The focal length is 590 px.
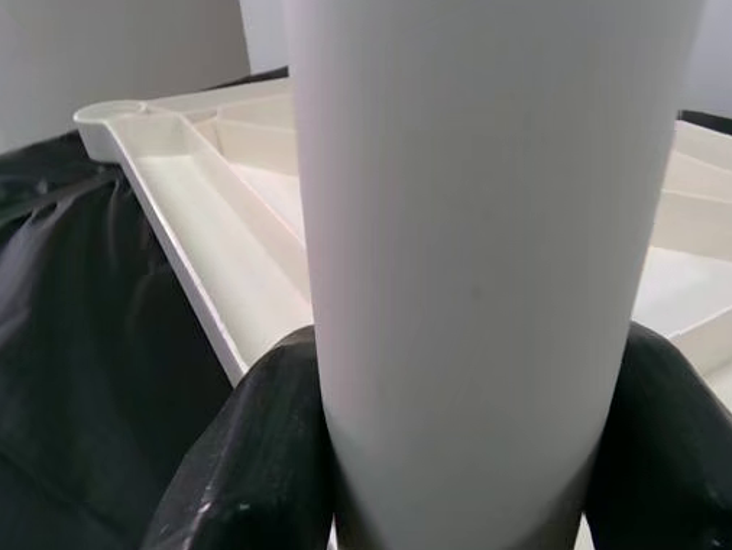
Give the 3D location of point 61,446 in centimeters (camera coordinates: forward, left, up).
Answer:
(19.5, 9.9, -5.6)

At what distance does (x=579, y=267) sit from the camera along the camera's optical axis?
5.2 cm

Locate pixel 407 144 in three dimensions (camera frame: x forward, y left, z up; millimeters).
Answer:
(51, -4, 12)

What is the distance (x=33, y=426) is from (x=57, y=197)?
227mm

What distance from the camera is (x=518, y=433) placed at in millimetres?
56

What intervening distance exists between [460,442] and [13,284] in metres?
0.299

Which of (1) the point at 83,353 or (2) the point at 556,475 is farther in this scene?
(1) the point at 83,353

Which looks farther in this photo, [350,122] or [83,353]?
[83,353]

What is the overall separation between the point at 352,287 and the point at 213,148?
0.363m

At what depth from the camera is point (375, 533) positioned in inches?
2.62

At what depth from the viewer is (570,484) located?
0.207ft

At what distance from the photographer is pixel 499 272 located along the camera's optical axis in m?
0.051

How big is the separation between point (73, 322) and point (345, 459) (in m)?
0.234

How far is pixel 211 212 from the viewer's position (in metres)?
0.320

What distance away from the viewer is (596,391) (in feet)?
0.192

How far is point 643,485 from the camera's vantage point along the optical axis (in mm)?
60

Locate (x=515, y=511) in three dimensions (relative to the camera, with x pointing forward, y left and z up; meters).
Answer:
(0.061, -0.016, -0.026)

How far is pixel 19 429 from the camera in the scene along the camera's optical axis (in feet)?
0.665

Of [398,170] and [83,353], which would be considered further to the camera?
[83,353]

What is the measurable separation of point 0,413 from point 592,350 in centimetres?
21.9
